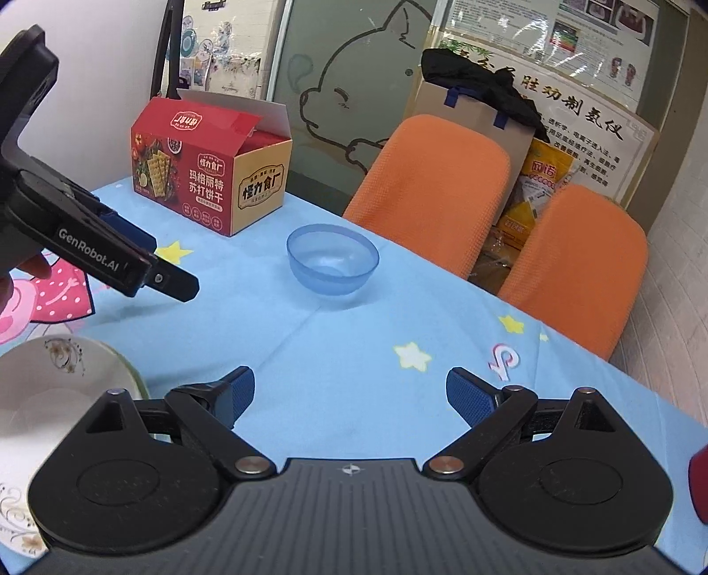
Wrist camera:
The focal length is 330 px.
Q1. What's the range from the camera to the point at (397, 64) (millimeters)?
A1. 1149 millimeters

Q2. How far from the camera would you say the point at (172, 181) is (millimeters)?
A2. 387 millimeters

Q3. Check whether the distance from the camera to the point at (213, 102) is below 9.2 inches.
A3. no

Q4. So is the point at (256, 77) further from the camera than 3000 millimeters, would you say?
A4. no

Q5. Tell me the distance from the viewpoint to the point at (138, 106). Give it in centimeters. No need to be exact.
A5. 54 centimeters

